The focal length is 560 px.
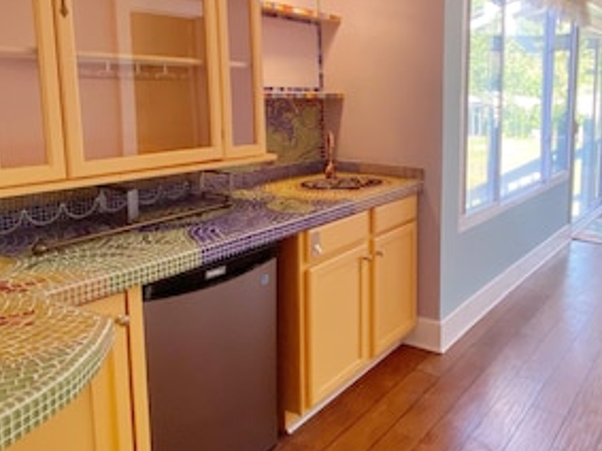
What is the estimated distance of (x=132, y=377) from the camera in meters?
1.68

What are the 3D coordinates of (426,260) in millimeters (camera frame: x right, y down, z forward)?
(644, 172, 2745)

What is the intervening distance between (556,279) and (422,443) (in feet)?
6.74

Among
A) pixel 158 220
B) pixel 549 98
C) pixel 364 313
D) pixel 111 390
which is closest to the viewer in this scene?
pixel 111 390

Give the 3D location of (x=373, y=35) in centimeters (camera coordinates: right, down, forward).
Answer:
(37, -95, 268)

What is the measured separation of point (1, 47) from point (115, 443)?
3.48 ft

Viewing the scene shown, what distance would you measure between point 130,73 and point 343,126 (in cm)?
122

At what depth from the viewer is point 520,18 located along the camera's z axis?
3166mm

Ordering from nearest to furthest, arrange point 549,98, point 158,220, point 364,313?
point 158,220, point 364,313, point 549,98

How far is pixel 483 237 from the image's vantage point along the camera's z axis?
3.09 m

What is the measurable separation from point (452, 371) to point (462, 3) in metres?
1.79

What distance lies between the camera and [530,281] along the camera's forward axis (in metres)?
3.65

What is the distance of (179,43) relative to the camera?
2035 mm

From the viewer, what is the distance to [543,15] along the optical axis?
347 centimetres

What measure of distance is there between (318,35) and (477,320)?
5.94ft

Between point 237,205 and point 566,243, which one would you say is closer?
point 237,205

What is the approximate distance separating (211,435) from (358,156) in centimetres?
150

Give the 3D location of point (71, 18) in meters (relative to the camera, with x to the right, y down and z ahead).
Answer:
(-0.60, -0.58, 1.67)

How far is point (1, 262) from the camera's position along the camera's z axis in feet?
5.63

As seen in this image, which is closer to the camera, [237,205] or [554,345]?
[237,205]

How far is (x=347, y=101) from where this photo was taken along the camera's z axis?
9.42 feet

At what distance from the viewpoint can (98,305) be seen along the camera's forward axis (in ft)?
5.19

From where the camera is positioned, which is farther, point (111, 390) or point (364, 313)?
point (364, 313)
